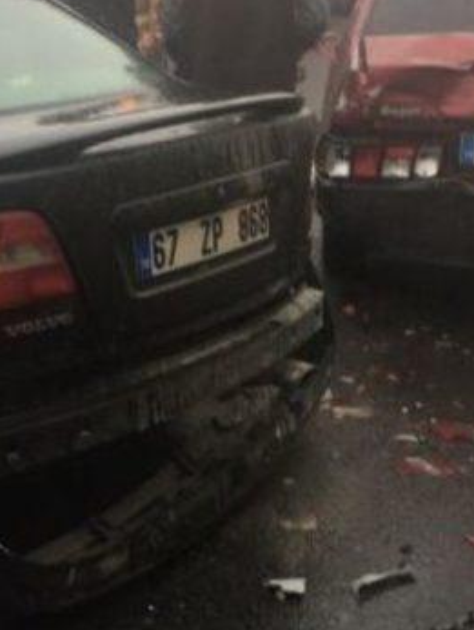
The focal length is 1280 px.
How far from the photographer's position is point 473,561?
365 cm

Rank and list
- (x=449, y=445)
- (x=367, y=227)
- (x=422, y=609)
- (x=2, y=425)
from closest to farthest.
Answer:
(x=2, y=425) < (x=422, y=609) < (x=449, y=445) < (x=367, y=227)

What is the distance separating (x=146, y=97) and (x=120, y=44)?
1.77 ft

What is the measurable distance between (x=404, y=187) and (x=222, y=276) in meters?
2.02

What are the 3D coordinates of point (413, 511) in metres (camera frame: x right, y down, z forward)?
(0.54, 0.61, 3.95)

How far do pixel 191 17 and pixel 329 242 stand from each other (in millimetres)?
1241

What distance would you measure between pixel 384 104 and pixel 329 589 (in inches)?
93.9

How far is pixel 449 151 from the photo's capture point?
5219 millimetres

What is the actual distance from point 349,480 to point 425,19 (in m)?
2.60

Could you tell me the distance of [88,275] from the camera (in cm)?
295

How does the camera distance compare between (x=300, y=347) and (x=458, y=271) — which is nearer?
(x=300, y=347)

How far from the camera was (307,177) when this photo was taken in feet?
12.6

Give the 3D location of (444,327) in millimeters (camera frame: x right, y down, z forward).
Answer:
(912, 56, 5650)

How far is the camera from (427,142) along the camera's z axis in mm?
5230

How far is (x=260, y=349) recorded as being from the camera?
3554 mm

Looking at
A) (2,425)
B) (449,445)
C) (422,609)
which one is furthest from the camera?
(449,445)

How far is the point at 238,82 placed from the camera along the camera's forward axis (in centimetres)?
607

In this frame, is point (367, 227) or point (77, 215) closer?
point (77, 215)

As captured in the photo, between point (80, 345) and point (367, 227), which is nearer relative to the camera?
point (80, 345)

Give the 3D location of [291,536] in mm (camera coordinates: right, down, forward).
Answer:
(161, 656, 3785)

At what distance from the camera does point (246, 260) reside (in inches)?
139

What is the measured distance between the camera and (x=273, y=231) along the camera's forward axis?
3.66 metres

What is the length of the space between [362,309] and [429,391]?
1.04 metres
